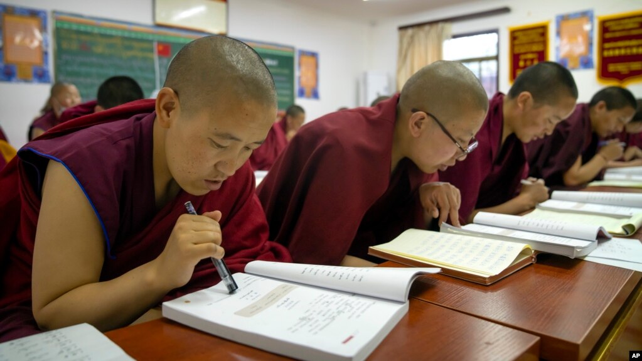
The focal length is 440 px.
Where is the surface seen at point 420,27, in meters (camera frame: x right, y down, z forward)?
(1.54, -2.35, 6.73)

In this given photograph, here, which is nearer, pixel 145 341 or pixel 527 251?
pixel 145 341

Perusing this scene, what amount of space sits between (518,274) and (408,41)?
21.2 ft

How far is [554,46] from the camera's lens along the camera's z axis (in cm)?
550

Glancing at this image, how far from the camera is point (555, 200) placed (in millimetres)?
1918

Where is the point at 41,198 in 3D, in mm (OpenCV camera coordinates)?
(-542, 35, 846)

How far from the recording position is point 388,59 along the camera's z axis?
724 cm

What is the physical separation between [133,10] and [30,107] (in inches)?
57.6

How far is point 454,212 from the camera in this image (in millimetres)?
1351

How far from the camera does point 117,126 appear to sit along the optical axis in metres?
0.91

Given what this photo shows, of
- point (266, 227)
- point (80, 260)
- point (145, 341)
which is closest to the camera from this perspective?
point (145, 341)

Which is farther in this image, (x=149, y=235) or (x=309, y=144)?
(x=309, y=144)

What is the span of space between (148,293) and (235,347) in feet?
0.89

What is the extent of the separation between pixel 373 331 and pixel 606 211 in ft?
4.50

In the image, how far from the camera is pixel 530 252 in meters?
1.01

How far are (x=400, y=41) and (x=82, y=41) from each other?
4.59m

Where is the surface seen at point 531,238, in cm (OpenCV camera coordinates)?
(52, 14, 108)

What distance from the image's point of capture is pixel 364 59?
7.41m

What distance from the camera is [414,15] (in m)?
6.84

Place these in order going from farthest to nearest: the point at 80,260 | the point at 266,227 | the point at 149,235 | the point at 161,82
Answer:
the point at 161,82
the point at 266,227
the point at 149,235
the point at 80,260

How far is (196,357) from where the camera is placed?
0.55 m

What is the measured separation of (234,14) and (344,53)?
2087 mm

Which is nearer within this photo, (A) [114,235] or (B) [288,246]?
(A) [114,235]
